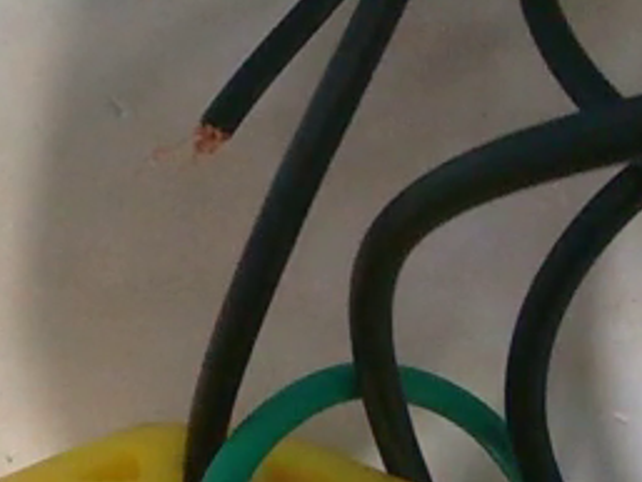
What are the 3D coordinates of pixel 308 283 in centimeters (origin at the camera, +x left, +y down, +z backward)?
(0.1, 0.4, -10.1)

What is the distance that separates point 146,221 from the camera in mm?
99

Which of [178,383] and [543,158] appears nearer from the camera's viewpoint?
[543,158]

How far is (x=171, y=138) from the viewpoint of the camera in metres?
0.100

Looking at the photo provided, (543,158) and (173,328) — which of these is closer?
(543,158)

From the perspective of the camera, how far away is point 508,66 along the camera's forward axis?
10.5 centimetres

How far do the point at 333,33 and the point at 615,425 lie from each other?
0.048 meters

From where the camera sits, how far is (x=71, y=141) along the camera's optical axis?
0.098 meters

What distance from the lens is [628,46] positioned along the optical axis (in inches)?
4.23

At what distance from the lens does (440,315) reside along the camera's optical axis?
102 millimetres

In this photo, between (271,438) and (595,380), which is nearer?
(271,438)

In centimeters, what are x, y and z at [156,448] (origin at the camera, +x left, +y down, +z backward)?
(1.4, 1.8, -8.6)

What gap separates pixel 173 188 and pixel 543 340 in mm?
39

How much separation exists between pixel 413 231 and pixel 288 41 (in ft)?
0.133

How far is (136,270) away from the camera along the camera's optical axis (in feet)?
0.323

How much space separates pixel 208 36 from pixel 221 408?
0.040 m

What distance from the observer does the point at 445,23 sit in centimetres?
10.5

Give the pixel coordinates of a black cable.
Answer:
(293, 186)
